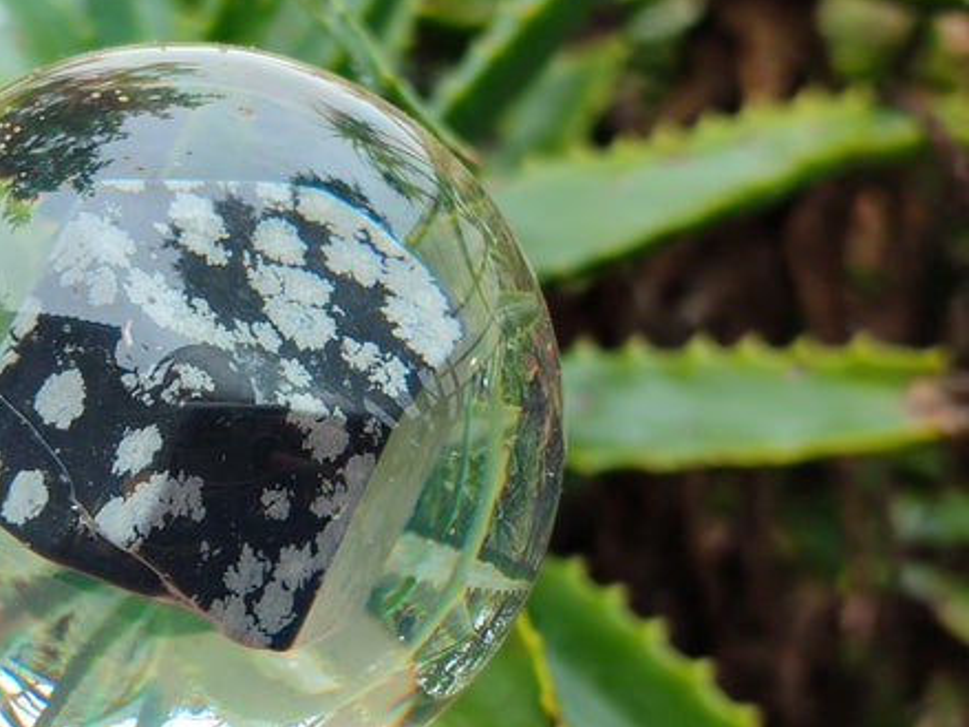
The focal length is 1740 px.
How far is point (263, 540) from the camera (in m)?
0.160
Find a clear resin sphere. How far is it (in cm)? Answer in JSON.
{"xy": [179, 432], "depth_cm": 15.7}
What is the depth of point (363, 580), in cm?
16.4
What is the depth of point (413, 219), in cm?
16.9
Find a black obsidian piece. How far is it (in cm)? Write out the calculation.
Location: (201, 394)
Edges: (25, 544), (391, 235)
Size in pixels = √((391 - 25)² + (544 - 235)²) = 479 px
Physical size ≈ 4.4 cm
Distance from the camera = focal length · physical size / size in pixels = 1740 · 4.4 / 479 = 16.0 cm
